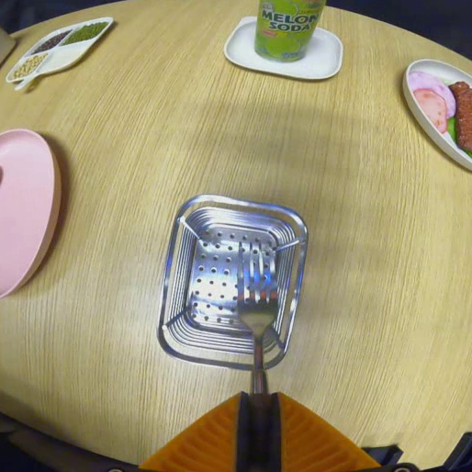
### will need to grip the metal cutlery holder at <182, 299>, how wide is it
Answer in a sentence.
It measures about 0.123 meters.

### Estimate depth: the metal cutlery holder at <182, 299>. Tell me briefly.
Looks like 0.259 meters.

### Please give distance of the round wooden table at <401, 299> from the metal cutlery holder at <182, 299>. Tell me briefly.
About 0.211 meters, straight-line.

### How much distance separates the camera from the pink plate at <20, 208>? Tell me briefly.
0.242 meters, roughly.

